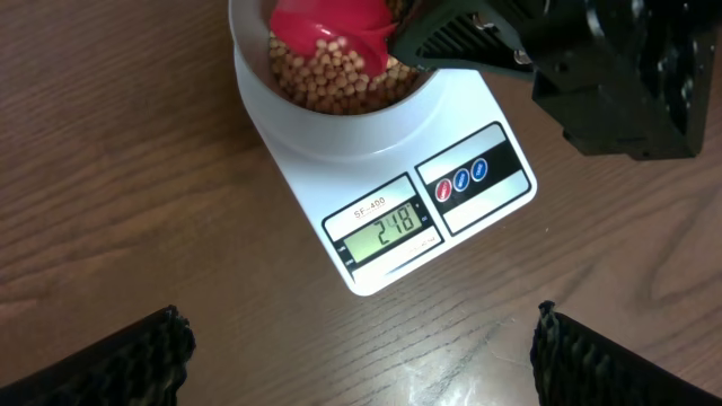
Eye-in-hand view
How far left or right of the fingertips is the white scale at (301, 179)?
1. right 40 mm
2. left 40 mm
2
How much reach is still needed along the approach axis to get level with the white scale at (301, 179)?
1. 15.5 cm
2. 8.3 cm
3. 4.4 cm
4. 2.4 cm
1
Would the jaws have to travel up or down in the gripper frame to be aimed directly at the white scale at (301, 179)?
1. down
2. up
1
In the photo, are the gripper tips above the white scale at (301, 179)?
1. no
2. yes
1
